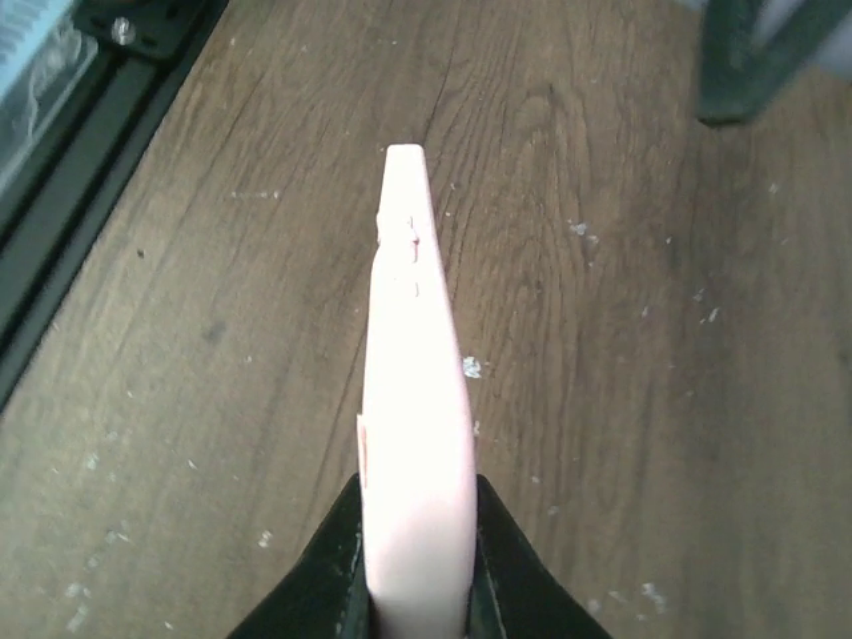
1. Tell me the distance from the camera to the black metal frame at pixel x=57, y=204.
32.7 cm.
